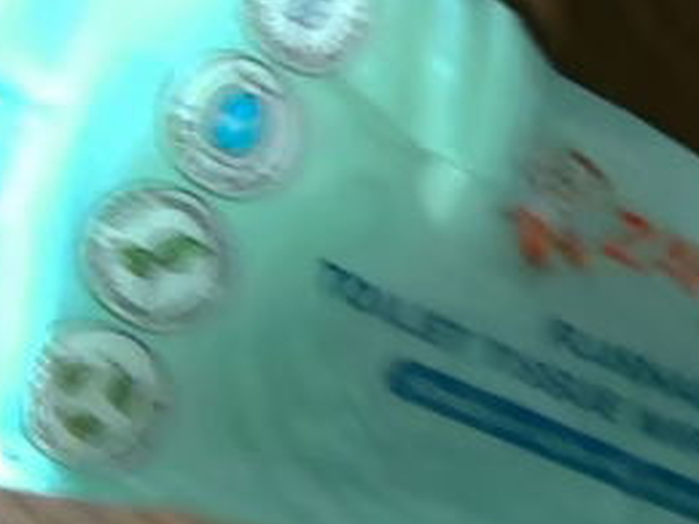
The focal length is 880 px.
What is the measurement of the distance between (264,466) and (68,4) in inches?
1.96

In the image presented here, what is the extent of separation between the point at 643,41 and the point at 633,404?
5.7 centimetres

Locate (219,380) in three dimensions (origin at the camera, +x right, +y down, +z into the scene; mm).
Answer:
(-13, 12, 94)

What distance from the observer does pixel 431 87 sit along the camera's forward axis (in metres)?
0.10

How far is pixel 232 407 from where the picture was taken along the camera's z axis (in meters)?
0.09

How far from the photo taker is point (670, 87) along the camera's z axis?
0.433 feet

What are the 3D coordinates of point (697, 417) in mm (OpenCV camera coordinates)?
(46, 20, 108)

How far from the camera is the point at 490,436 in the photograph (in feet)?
0.33

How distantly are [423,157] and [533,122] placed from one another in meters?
0.01

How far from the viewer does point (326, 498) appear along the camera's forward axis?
3.83 inches

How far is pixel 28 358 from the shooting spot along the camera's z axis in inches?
3.62

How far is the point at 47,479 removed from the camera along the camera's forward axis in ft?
0.31

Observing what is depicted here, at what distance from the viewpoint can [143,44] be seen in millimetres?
92

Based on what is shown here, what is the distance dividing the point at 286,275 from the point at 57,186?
23 millimetres

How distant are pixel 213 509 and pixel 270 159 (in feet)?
0.12

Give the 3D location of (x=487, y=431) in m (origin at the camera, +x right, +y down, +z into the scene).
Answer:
(0.017, 0.020, 0.101)

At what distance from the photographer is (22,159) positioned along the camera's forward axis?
9.2cm
